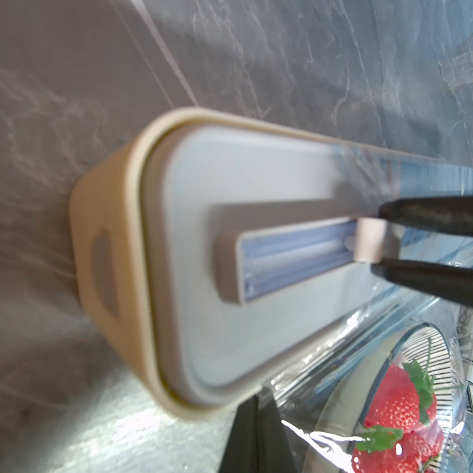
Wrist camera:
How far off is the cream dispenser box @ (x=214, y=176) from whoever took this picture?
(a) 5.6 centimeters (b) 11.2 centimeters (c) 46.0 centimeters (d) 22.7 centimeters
a
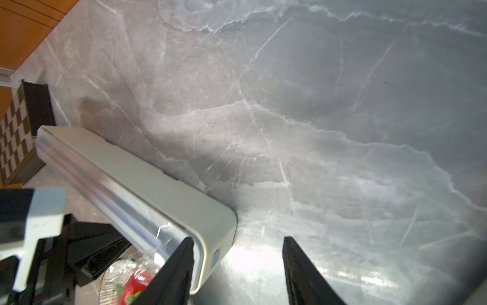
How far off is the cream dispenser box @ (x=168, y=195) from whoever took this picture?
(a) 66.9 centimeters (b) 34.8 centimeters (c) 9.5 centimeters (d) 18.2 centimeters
d
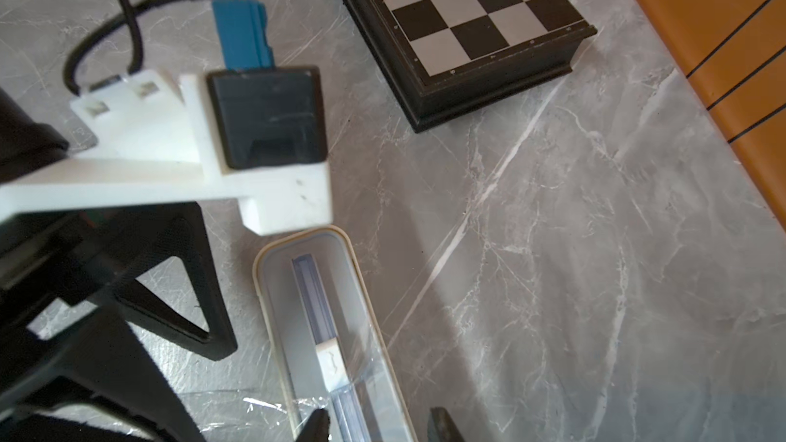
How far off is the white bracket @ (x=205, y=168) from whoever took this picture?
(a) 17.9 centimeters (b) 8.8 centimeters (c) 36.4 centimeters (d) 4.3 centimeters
b
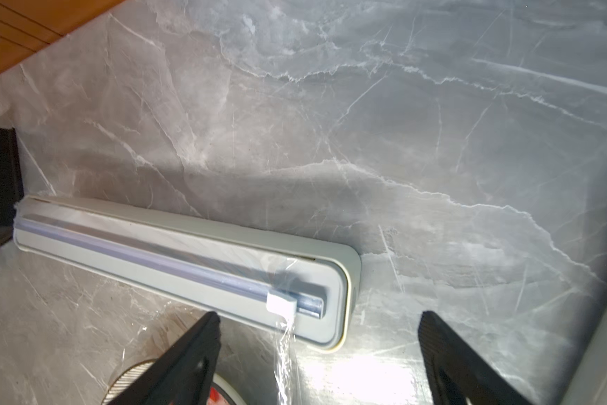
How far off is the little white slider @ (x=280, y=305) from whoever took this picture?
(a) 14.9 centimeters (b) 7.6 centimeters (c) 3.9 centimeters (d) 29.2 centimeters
a
